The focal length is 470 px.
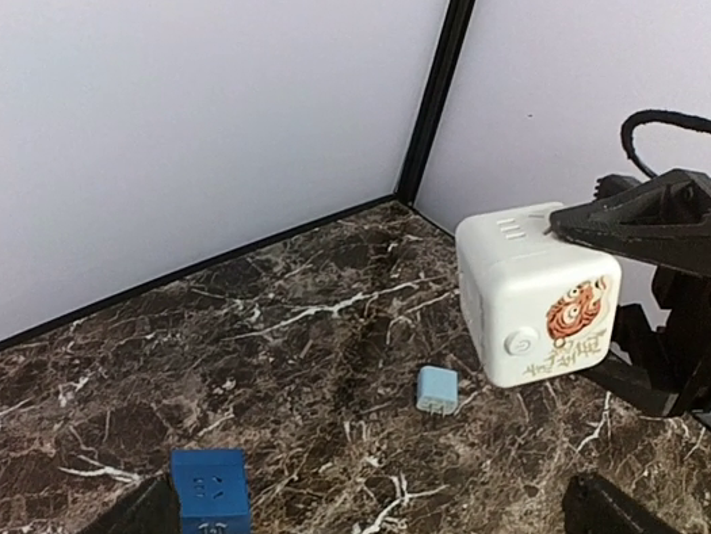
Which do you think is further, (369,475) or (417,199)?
(417,199)

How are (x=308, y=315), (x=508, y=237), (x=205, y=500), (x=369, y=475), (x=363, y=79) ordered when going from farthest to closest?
(x=363, y=79) → (x=308, y=315) → (x=369, y=475) → (x=205, y=500) → (x=508, y=237)

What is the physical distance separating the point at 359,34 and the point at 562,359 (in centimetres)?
54.5

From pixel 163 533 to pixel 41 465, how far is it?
1.216 ft

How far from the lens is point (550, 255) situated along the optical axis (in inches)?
6.54

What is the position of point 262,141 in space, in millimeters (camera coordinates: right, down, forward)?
(-121, -161, 579)

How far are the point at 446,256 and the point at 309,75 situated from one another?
13.40 inches

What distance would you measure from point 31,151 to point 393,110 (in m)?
0.544

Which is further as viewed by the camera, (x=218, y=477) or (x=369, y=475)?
(x=369, y=475)

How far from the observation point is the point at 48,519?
11.72 inches

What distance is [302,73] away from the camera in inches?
21.99

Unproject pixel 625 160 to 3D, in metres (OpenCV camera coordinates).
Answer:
(0.385, -0.151, 0.577)

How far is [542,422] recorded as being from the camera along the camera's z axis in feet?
1.616

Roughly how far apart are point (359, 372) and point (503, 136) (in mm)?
457

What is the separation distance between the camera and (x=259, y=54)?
0.496 meters

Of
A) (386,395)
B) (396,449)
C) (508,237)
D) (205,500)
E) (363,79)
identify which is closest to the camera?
(508,237)

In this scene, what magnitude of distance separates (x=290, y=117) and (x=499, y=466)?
19.39 inches

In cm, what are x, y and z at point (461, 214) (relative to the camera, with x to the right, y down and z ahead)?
(19.2, -9.5, 83.1)

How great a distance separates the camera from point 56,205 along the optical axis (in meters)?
0.416

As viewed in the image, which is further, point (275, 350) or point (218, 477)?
point (275, 350)

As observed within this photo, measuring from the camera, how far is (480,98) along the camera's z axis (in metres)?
0.720

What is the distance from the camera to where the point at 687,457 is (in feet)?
1.543

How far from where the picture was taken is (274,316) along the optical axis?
0.548 m
